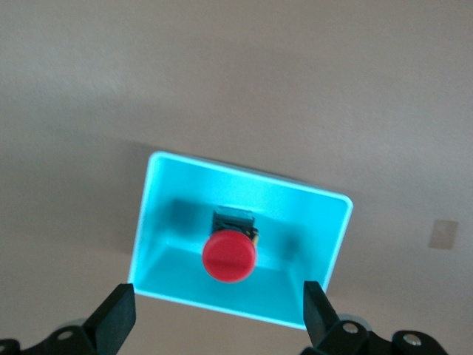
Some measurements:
Tell me the x, y and z of the red button as seen from the camera, in cm, with x right, y up, z forward.
[-0.6, -5.0, 19.5]
